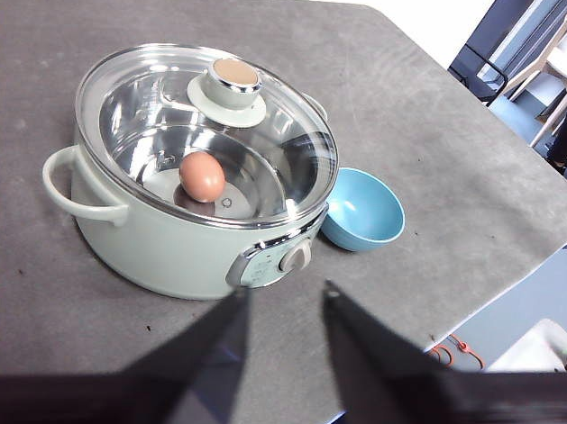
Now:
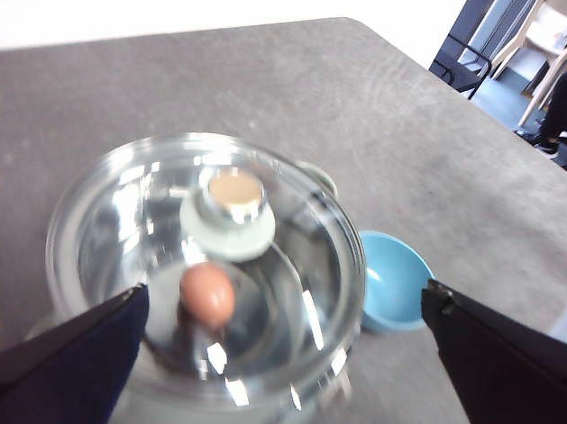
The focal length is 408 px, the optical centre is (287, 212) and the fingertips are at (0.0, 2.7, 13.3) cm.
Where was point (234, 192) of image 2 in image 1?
[234, 72]
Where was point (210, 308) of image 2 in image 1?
[203, 185]
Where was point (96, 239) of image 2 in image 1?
[118, 117]
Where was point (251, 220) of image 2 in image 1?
[245, 92]
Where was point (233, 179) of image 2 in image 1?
[235, 62]
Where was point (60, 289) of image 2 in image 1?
[85, 129]
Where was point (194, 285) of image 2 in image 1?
[192, 166]
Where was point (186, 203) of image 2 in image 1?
[194, 84]
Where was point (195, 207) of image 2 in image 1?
[201, 86]
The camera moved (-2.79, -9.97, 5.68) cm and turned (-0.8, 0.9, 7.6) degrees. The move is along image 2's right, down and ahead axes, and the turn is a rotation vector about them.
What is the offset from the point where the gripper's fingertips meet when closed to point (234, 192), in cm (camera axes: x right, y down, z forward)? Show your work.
Same point in image 1: (234, 72)
Lens distortion: small
Corrected for the turn = (234, 72) rotated by (0.8, -0.9, -7.6) degrees = (209, 74)
Parallax in y = 74 - 192 = -118 px
Pixels from centre = 74 - 212 = -138 px
Depth = (focal length * move down - pixels from centre * move ahead) / parallax = (408 * (-9.97) - (-138) * 5.68) / (-118) = (-4067.76 - (-783.84)) / (-118) = -3283.92 / (-118) = 27.8 cm
Right of the camera = (x - centre x) * depth / focal length = (234 - 287) * 27.8 / 408 = -3.6 cm
Down from the camera = (y - centre y) * depth / focal length = (192 - 212) * 27.8 / 408 = -1.4 cm
From the fingertips = (right, down, depth) - fingertips = (-3.6, -1.4, 27.8) - (0.0, 2.7, 13.3) = (-3.6, -4.1, 14.5) cm
Would closing now pinch that exact spot? no
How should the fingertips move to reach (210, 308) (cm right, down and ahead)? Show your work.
Same point in image 1: (203, 185)
Lens distortion: small
Corrected for the turn = (203, 185) rotated by (0.8, -0.9, -7.6) degrees = (193, 191)
Parallax in y = 191 - 308 = -117 px
Pixels from centre = 191 - 212 = -21 px
Depth = (focal length * move down - pixels from centre * move ahead) / parallax = (408 * (-9.97) - (-21) * 5.68) / (-117) = (-4067.76 - (-119.28)) / (-117) = -3948.48 / (-117) = 33.7 cm
Right of the camera = (x - centre x) * depth / focal length = (210 - 287) * 33.7 / 408 = -6.4 cm
Down from the camera = (y - centre y) * depth / focal length = (308 - 212) * 33.7 / 408 = 7.9 cm
From the fingertips = (right, down, depth) - fingertips = (-6.4, 7.9, 33.7) - (0.0, 2.7, 13.3) = (-6.4, 5.2, 20.4) cm
Would closing now pinch that exact spot? no
